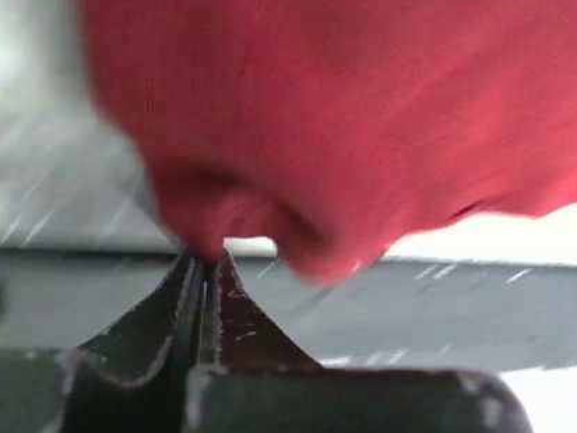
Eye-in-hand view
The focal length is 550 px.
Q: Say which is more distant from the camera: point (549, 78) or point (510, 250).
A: Point (510, 250).
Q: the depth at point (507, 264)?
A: 24.3 centimeters.
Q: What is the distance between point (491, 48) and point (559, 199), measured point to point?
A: 8.7 centimeters.
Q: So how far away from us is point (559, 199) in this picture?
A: 19.1 centimeters.
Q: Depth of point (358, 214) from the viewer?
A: 13.9 centimeters.
